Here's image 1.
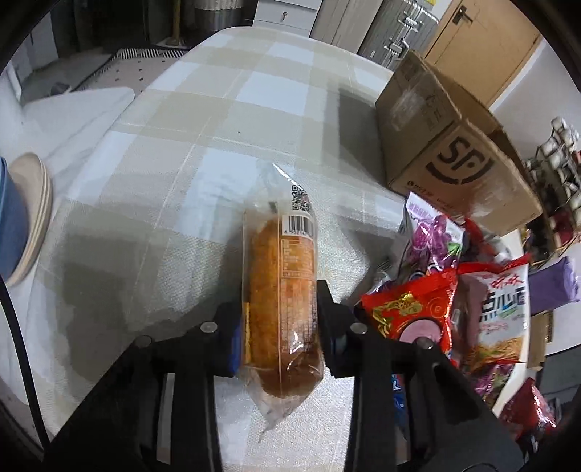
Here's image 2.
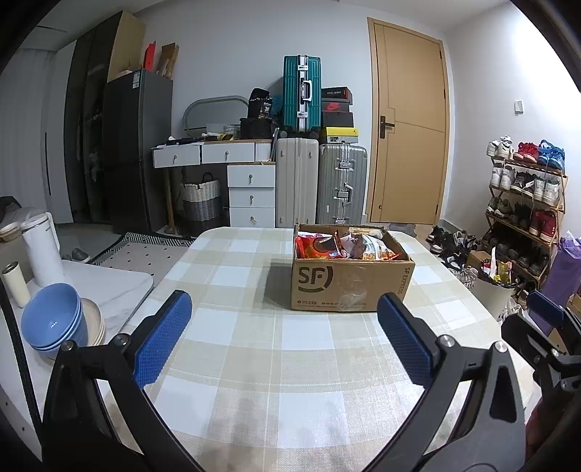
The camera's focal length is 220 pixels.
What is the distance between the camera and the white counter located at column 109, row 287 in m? 0.498 meters
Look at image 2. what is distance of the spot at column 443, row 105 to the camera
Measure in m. 1.691 meters
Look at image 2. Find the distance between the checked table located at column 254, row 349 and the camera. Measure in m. 0.295 meters
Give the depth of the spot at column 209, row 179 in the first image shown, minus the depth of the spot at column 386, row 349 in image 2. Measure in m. -0.129 meters
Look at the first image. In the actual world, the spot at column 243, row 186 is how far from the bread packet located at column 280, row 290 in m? 0.092 meters
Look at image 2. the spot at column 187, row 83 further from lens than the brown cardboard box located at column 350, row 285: yes
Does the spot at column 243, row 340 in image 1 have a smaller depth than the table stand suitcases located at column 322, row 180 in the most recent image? yes
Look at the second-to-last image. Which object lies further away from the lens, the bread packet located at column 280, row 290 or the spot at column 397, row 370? the bread packet located at column 280, row 290
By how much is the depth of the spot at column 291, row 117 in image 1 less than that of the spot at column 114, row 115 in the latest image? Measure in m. 1.183 meters
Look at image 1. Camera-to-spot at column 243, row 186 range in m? 0.156 meters
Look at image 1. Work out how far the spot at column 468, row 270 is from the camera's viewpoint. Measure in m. 0.125 meters
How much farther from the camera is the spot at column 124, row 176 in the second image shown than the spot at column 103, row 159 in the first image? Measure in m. 1.437 meters
